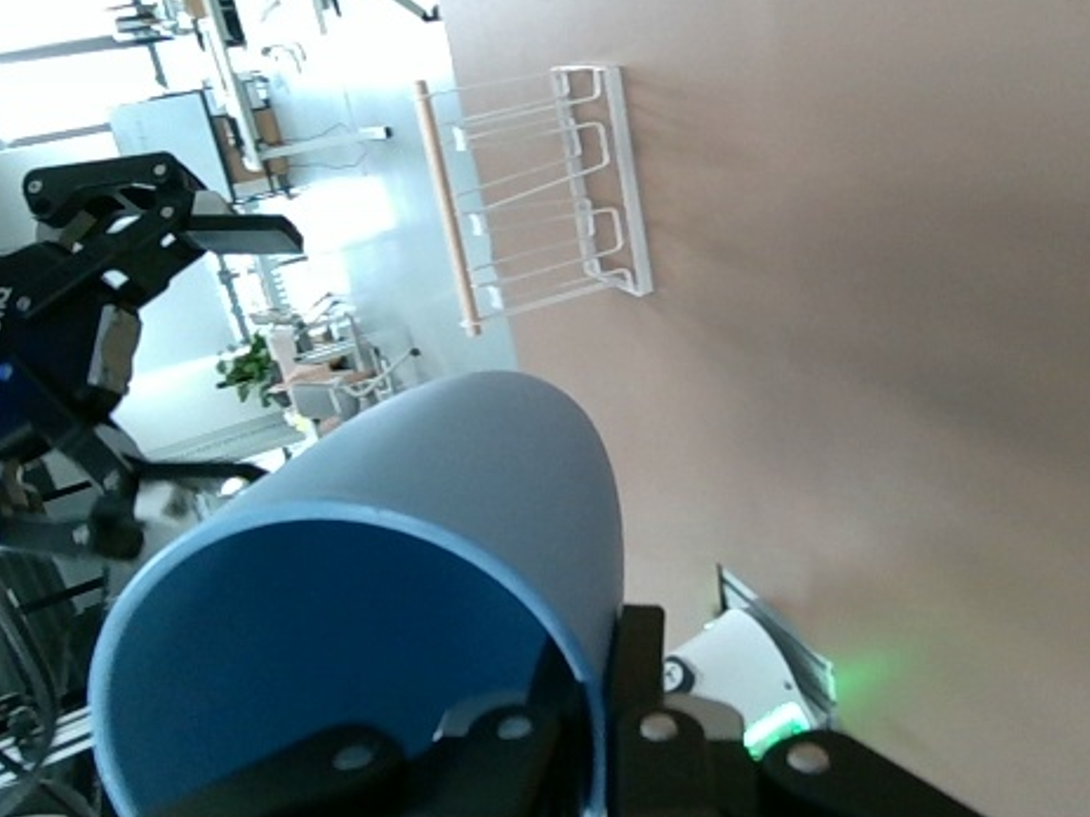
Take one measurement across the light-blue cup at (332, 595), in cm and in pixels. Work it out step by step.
True span ≈ 7.7 cm
Edges: (128, 585), (617, 610)
Span in pixels = √((617 - 128)² + (610 - 585)²) = 490 px
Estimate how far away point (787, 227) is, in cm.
70.2
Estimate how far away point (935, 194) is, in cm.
55.5
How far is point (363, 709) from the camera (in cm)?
18.7
